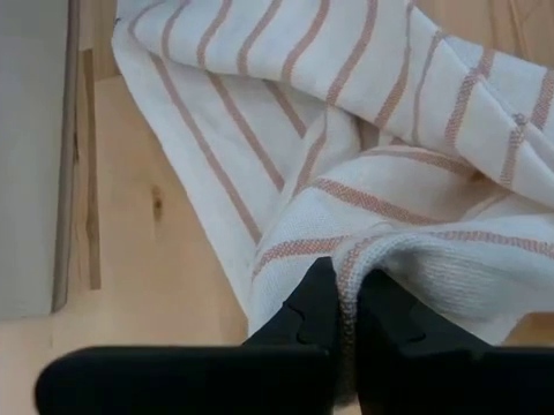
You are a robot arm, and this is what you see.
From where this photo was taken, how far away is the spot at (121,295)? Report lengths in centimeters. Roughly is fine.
28
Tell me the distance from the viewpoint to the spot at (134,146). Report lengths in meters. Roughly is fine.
0.29
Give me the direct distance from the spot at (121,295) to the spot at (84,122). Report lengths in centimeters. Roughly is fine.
14
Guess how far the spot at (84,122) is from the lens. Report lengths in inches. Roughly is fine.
12
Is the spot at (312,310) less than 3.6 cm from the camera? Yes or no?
No.
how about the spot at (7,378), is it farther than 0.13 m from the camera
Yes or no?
Yes.
